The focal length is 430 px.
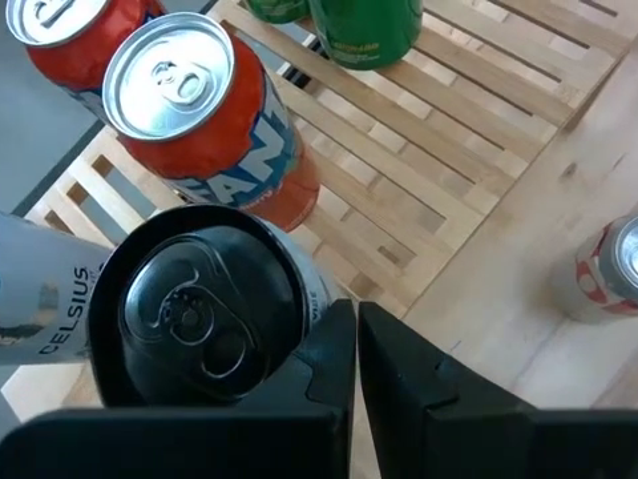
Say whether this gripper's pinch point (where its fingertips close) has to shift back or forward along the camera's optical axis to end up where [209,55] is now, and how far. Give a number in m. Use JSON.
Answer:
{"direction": "forward", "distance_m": 0.048}

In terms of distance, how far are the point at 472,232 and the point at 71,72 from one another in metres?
0.213

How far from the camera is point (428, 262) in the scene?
0.790ft

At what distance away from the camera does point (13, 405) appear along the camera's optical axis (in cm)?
46.4

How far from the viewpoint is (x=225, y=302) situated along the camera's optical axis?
0.110 meters

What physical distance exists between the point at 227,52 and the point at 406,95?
0.151 meters

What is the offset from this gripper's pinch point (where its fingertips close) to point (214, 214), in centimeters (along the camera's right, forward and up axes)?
(-3.8, 1.0, 2.7)

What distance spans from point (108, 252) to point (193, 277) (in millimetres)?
105

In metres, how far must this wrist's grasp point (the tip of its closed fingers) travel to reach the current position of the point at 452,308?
0.306

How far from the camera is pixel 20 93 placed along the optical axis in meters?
1.742

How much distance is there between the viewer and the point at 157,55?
161 millimetres

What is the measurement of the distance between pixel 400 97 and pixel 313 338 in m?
0.230

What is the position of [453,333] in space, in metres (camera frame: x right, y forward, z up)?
(0.121, 0.385, -0.084)

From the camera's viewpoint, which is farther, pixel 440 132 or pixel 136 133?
pixel 440 132

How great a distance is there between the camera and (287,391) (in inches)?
2.41

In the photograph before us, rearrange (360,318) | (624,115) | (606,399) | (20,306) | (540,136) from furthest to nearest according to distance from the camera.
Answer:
(624,115)
(606,399)
(540,136)
(20,306)
(360,318)

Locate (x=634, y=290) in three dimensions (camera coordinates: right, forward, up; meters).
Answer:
(0.190, 0.257, -0.031)

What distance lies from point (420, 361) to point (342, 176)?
0.201 meters

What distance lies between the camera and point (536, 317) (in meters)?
0.374

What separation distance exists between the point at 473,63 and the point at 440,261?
12.6 centimetres

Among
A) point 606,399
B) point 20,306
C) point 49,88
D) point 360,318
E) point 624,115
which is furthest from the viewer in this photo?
point 49,88

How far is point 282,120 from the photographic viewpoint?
7.32 inches

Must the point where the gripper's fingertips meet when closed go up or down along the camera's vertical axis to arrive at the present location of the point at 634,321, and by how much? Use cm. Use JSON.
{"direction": "down", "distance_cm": 4.8}

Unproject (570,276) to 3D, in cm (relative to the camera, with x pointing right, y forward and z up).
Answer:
(18.8, 32.1, -2.7)

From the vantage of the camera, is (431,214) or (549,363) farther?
(549,363)

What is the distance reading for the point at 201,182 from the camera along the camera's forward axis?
17.2 cm

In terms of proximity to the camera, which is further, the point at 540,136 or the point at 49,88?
the point at 49,88
